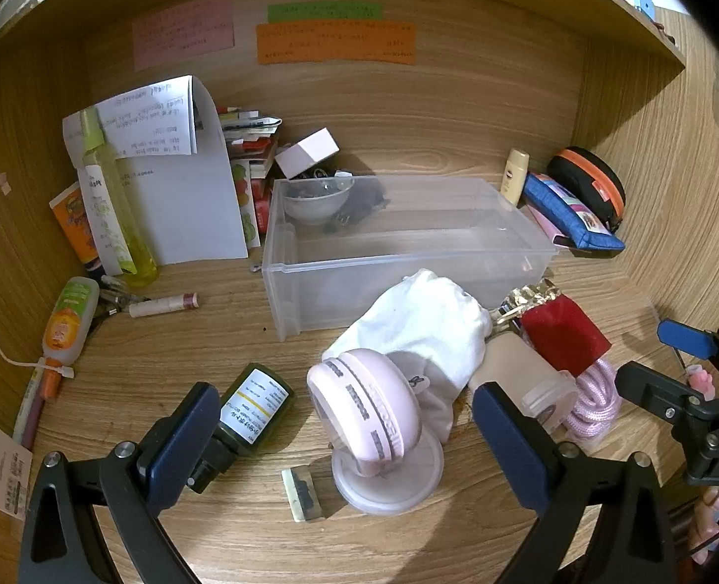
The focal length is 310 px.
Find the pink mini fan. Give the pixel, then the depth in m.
<366, 419>, 0.113 m
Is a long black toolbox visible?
no
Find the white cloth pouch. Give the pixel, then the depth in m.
<426, 320>, 0.182 m
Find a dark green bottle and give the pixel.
<252, 414>
